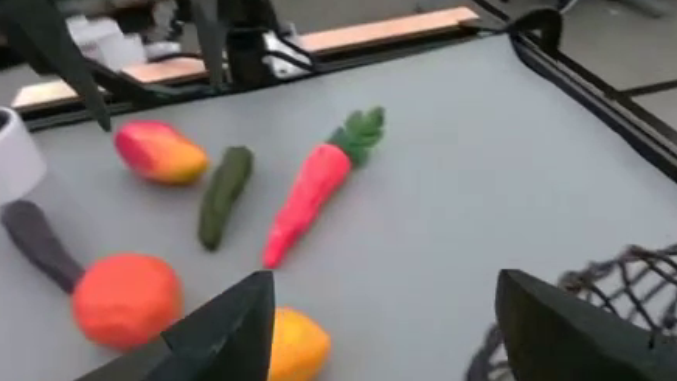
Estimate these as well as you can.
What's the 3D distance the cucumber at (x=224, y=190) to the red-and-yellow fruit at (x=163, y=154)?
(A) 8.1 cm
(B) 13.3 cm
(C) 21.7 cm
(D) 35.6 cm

(A) 8.1 cm

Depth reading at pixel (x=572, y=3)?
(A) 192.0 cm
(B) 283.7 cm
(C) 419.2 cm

(B) 283.7 cm

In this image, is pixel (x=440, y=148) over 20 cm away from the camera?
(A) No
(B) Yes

(B) Yes

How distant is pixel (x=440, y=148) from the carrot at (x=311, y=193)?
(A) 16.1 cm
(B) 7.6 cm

(A) 16.1 cm

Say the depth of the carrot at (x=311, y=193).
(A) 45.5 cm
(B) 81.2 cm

(A) 45.5 cm

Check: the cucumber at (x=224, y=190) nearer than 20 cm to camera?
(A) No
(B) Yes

(A) No

